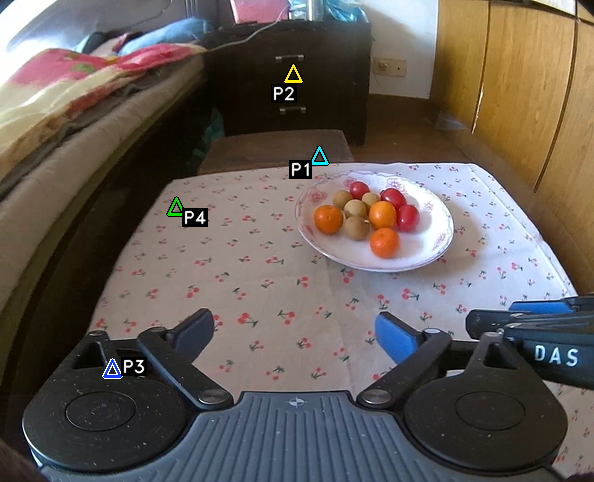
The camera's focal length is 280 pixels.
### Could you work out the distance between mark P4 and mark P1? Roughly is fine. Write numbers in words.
Two hundred sixty-three millimetres

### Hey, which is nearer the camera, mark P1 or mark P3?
Mark P3

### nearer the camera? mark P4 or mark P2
Mark P4

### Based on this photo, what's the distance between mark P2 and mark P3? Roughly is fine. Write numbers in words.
Nine hundred ninety-two millimetres

